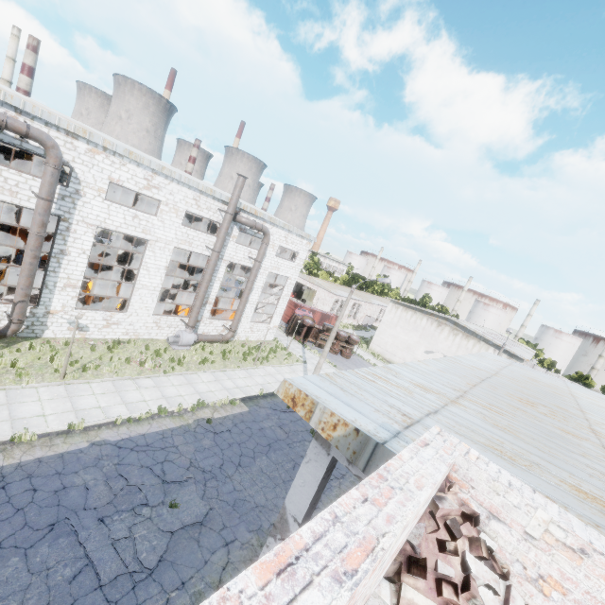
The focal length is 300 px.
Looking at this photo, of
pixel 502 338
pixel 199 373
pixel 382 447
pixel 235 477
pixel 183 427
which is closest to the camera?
pixel 382 447

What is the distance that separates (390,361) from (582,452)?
36.7m

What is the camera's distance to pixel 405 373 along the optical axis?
7090mm

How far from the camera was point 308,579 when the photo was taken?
1161 millimetres

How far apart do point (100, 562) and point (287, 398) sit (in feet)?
29.3

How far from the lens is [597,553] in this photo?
6.94 ft

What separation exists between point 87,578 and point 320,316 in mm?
33446

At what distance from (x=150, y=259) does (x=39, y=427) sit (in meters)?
10.9

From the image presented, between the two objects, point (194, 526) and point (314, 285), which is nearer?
point (194, 526)

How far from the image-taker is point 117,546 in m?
8.92

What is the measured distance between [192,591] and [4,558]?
16.1 feet

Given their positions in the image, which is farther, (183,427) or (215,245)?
(215,245)

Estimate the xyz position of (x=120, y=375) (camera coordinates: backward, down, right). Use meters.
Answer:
(-16.50, 4.00, -9.93)

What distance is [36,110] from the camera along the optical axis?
13.2 m

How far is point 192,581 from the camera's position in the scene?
8.86 metres

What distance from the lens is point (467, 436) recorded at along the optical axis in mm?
4523

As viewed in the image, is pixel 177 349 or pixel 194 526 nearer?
pixel 194 526

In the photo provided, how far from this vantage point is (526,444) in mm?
4977

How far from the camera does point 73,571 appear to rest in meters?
8.05

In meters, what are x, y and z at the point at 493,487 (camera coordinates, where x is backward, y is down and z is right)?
(-2.52, 1.54, 1.59)

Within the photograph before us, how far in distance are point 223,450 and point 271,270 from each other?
1652cm

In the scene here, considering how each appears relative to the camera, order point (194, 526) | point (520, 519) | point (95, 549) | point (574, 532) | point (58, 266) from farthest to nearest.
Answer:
point (58, 266), point (194, 526), point (95, 549), point (520, 519), point (574, 532)

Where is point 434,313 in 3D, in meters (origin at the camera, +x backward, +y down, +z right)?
(-37.81, 1.36, 16.48)
